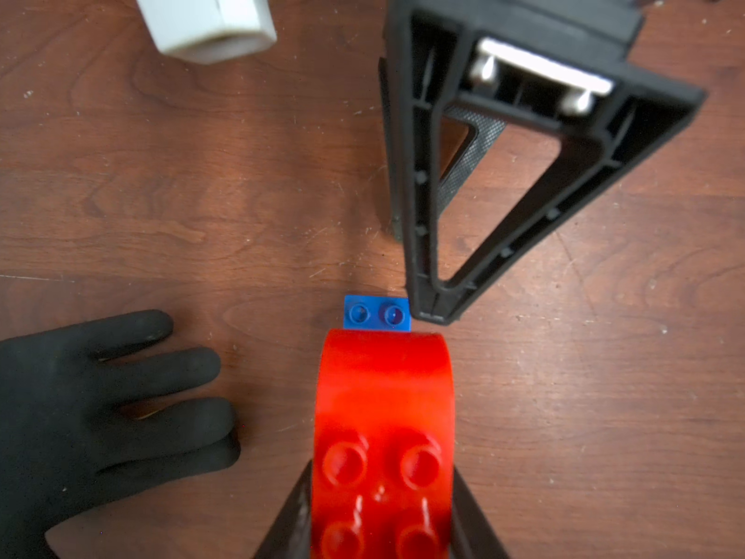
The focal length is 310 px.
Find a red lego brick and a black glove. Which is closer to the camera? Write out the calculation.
Red lego brick: at (381, 411), depth: about 7.7 cm
Black glove: at (62, 426), depth: about 16.5 cm
Depths: 7.7 < 16.5
Closer to the camera: red lego brick
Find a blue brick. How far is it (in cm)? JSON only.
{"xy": [377, 314], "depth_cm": 14.9}
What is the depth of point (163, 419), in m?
0.17
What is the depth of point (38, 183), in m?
0.20
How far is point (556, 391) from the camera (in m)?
0.18
